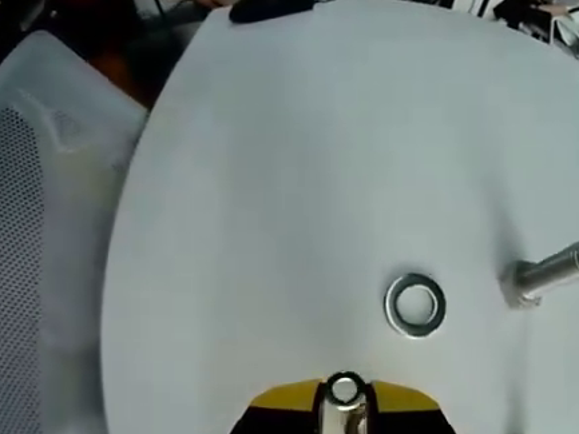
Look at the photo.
| the small washer seen at (345, 389) depth | 0.10m |
| the large washer seen at (415, 303) depth | 0.14m |
| point (500, 394) depth | 0.10m |
| the large bolt seen at (552, 271) depth | 0.09m |
| point (423, 188) depth | 0.17m |
| point (416, 211) depth | 0.16m |
